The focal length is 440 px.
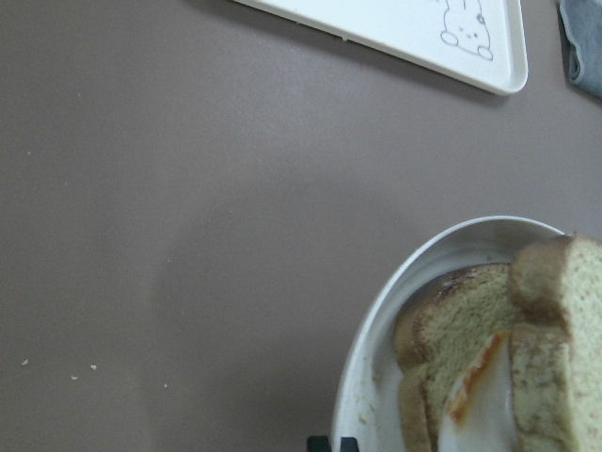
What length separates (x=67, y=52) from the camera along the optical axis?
0.762 feet

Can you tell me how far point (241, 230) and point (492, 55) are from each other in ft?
0.986

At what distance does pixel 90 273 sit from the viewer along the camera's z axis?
0.219 meters

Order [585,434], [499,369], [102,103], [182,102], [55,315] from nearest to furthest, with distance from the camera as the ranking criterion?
[585,434] < [499,369] < [55,315] < [102,103] < [182,102]

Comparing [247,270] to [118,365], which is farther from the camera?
[247,270]

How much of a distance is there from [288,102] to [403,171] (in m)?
0.102

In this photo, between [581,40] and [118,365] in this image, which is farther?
[581,40]

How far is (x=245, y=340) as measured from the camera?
24.9 cm

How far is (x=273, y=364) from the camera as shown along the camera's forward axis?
25.4 cm

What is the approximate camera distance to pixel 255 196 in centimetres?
26.8

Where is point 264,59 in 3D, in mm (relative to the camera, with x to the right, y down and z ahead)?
(-24, -111, 289)

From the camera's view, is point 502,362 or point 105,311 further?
point 105,311

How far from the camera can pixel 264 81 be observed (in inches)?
11.25

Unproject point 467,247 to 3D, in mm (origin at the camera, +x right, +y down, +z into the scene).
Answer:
(75, 8, 199)

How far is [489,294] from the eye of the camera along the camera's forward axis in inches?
6.30

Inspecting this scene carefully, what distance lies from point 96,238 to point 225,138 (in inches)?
3.68

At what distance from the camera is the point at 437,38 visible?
37.1cm

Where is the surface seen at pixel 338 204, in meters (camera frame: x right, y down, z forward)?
(0.025, -0.016, 0.295)

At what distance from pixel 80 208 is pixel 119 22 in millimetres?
111

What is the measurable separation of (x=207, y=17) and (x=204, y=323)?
0.616 ft

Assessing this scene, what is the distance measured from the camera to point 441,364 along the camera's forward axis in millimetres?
156

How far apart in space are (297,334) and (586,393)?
0.535 feet

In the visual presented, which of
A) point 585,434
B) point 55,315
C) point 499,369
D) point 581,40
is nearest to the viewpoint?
point 585,434
